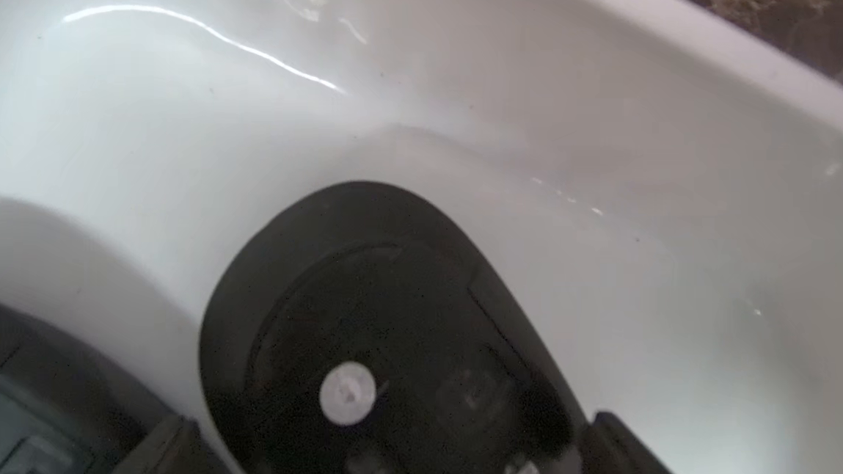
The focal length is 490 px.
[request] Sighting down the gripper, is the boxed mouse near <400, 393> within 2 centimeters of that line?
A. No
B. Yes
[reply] B
